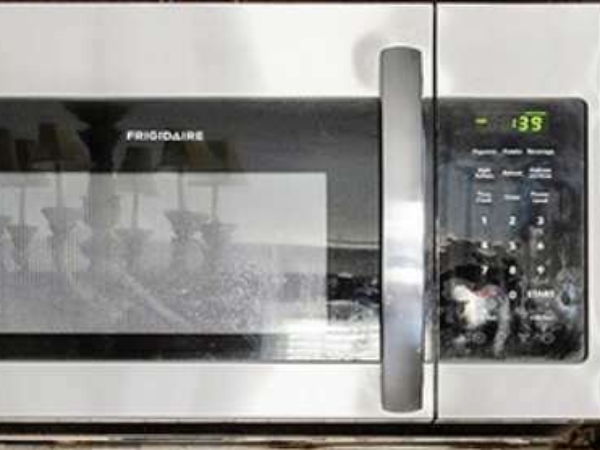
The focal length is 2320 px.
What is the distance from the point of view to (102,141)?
1.80 meters

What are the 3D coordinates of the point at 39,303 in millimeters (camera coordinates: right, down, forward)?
(-199, 61, 1796)

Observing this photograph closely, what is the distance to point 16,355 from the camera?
1797 mm

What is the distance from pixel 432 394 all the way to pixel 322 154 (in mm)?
203

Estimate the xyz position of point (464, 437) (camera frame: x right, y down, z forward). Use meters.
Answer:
(0.14, 0.19, 2.15)

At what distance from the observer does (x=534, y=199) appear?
6.11 ft

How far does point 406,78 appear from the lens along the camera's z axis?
183 cm

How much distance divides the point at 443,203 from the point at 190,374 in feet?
0.77

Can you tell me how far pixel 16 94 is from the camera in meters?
1.80

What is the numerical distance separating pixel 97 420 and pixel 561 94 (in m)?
0.44

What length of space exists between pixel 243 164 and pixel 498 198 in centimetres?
20

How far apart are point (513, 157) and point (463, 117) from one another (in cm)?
5

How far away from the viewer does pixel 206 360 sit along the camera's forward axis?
1820mm

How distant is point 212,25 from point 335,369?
282 mm

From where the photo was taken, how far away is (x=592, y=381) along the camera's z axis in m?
1.88

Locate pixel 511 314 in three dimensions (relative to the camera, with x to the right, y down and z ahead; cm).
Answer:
(16, 7, 186)

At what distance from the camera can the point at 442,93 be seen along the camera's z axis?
185cm

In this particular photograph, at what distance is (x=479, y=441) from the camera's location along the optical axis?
7.22 ft
